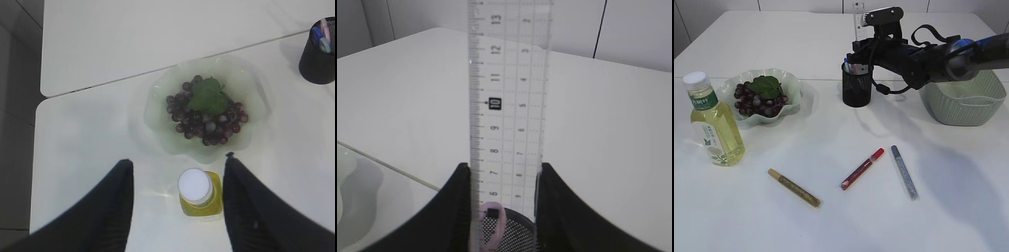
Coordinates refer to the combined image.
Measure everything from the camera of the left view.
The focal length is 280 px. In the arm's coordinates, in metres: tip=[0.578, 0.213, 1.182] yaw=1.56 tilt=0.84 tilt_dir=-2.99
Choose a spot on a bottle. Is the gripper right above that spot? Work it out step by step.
Bottle: pixel (199, 192)
Where the gripper would land: (218, 229)
Error right in the image ≈ -0.011 m
Error up in the image ≈ 0.029 m
Image right, in the arm's axes = (cos(yaw), sin(yaw)) = (cos(1.56), sin(1.56)) = (0.011, 1.000)
Image up, in the arm's axes = (-sin(yaw), cos(yaw)) = (-1.000, 0.011)
Move = error right × image right + error up × image up = -0.011 × (0.011, 1.000) + 0.029 × (-1.000, 0.011) = (-0.029, -0.011) m
Target = tip + move = (0.578, 0.213) + (-0.029, -0.011) = (0.549, 0.202) m
Distance to move = √((-0.029)² + (-0.011)²) = 0.031 m
Lined up (within 0.02 m)? 0.031 ≥ 0.02, so no
